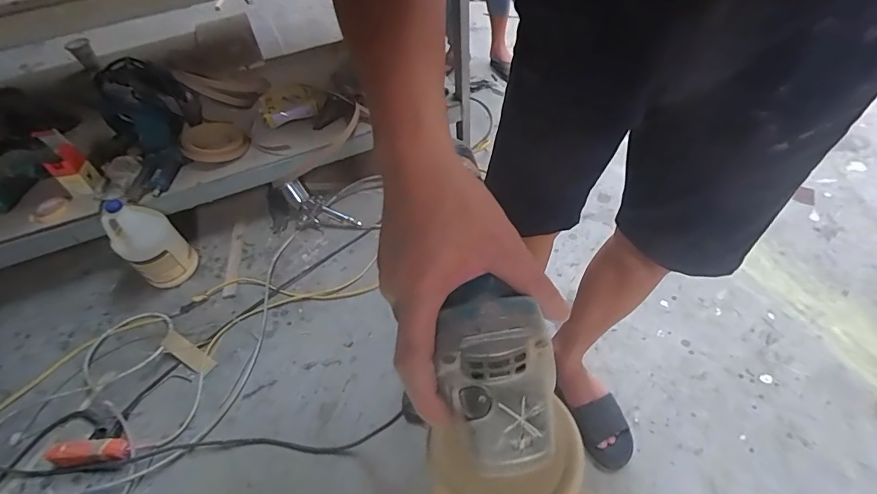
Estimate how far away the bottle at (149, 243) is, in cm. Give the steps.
Edges: (102, 201), (188, 279)
Real span ≈ 33.0 cm
Span in pixels = √((188 - 102)² + (279 - 201)²) = 116 px
Focal length ≈ 430 px
Distance from the camera = focal length · real span / span in pixels = 430 · 33.0 / 116 = 122.3 cm
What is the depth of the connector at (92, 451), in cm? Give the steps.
Edges: (44, 457), (130, 447)
Real span ≈ 19.1 cm
Span in pixels = √((130 - 44)² + (457 - 447)²) = 87 px
Distance from the camera = focal length · real span / span in pixels = 430 · 19.1 / 87 = 94.4 cm
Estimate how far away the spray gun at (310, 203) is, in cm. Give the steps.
Edges: (290, 181), (358, 227)
Real span ≈ 26.9 cm
Span in pixels = √((358 - 290)² + (227 - 181)²) = 82 px
Distance from the camera = focal length · real span / span in pixels = 430 · 26.9 / 82 = 141.1 cm
